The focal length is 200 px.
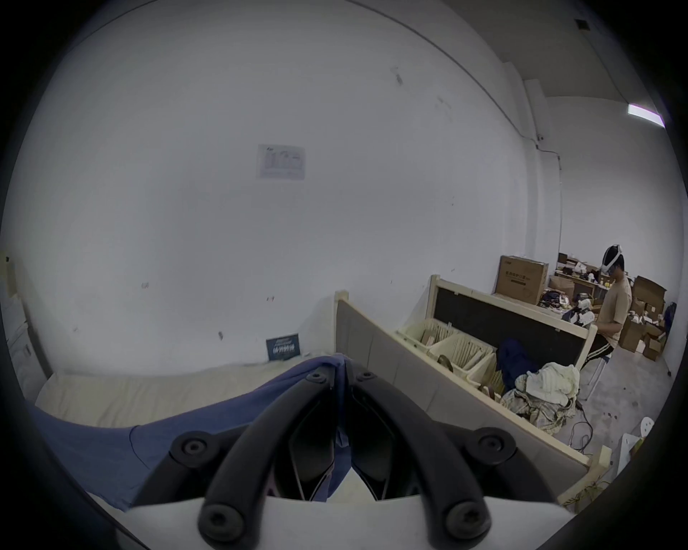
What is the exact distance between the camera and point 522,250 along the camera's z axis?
8.129 feet

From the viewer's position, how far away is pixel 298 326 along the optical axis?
3.363ft

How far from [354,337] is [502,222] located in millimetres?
2377

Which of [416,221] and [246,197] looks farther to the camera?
[416,221]

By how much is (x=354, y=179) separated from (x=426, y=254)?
743 mm

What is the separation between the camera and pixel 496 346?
1002mm

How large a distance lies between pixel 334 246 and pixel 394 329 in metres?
0.745

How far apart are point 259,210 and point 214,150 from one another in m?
0.352

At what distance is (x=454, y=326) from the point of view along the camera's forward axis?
1327 millimetres

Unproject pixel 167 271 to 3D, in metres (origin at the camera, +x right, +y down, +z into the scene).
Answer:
(-0.769, -0.017, 0.667)

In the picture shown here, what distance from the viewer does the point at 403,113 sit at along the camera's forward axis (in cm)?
102.4

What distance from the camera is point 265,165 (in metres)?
0.775

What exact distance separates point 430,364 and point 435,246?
1100mm

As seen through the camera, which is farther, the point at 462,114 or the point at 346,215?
the point at 462,114

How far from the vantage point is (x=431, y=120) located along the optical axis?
1.141 m

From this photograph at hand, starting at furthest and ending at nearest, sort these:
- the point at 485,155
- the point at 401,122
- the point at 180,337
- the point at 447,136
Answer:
the point at 485,155, the point at 447,136, the point at 401,122, the point at 180,337

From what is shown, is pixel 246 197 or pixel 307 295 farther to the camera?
pixel 307 295

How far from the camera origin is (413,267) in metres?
1.329

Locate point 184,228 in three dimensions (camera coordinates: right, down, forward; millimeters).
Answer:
(-676, -200, 673)

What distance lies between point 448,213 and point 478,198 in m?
0.577

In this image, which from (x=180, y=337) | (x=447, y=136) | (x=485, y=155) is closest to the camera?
(x=180, y=337)

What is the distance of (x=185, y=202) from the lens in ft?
2.136

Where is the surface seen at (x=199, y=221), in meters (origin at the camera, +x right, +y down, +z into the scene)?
(-0.611, -0.228, 0.700)
